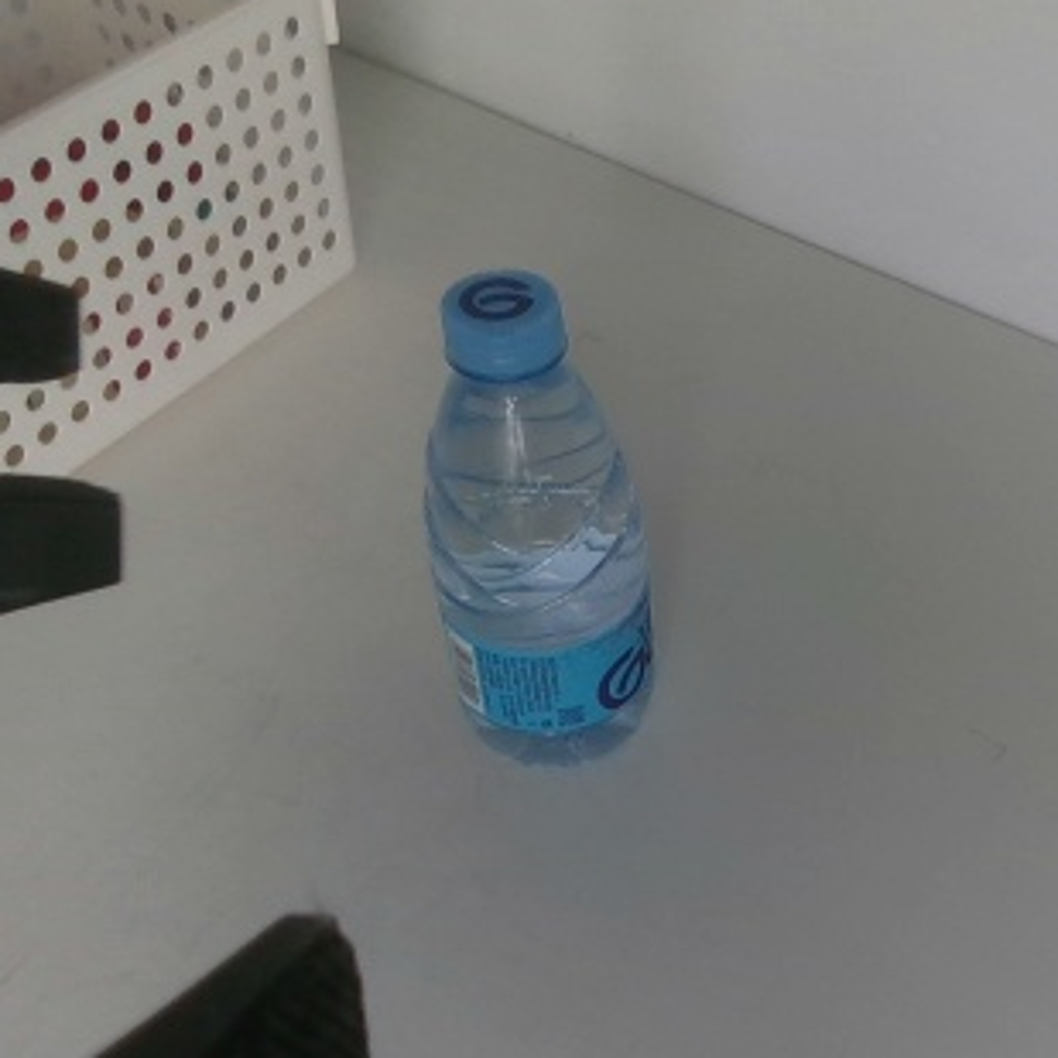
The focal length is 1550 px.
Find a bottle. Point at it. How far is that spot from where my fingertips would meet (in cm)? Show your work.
Where the fingertips would meet: pixel (846, 1017), depth ~ 11.9 cm
Bottle: pixel (535, 532), depth ~ 44.4 cm
Forward = object depth - fingertip depth = 44.4 - 11.9 = 32.5 cm
Right of the fingertips ~ -7.1 cm
Down from the fingertips ~ -5.2 cm
Total distance = sqrt(forward**2 + right**2 + down**2) = sqrt(32.5**2 + (-7.1)**2 + (-5.2)**2) = 33.7 cm
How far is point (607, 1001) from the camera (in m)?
0.47
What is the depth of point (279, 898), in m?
0.49
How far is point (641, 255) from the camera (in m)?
0.74
